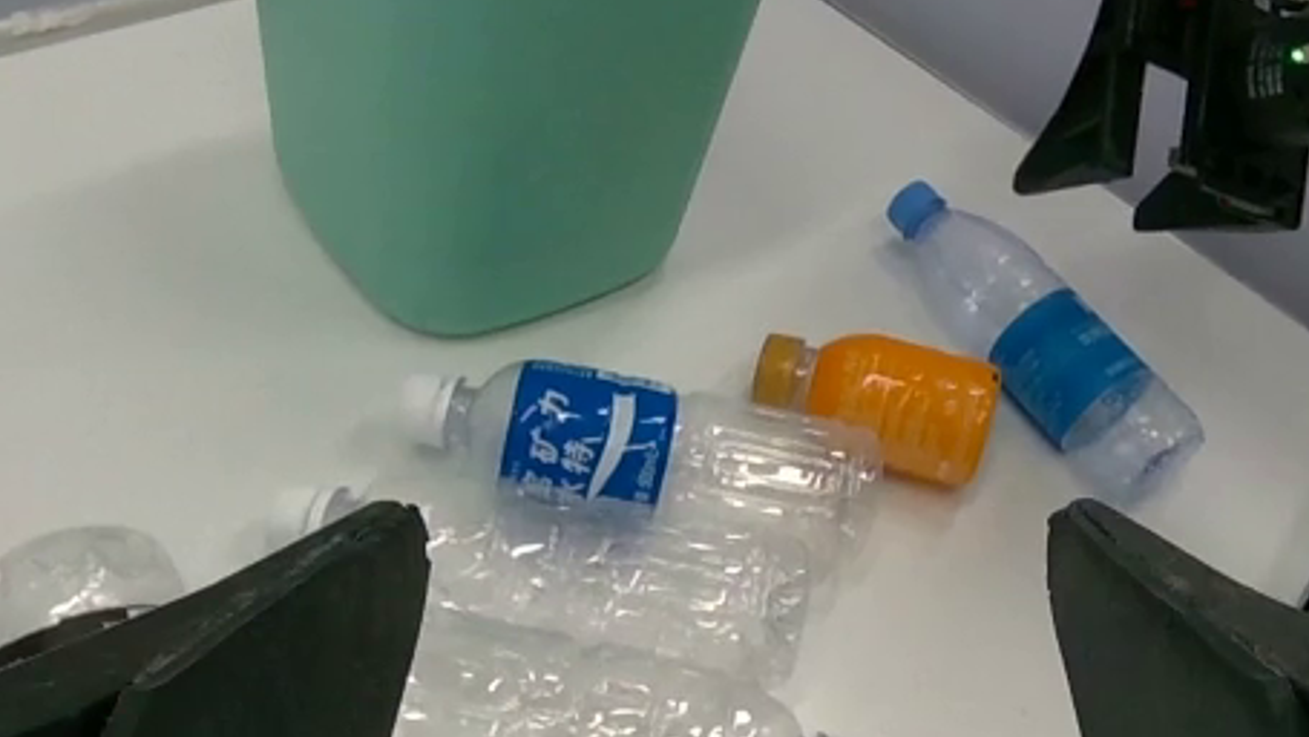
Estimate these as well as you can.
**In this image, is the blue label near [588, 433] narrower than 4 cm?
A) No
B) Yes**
A

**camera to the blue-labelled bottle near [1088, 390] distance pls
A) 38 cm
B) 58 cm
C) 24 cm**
B

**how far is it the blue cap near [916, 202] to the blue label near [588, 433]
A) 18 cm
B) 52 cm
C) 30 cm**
C

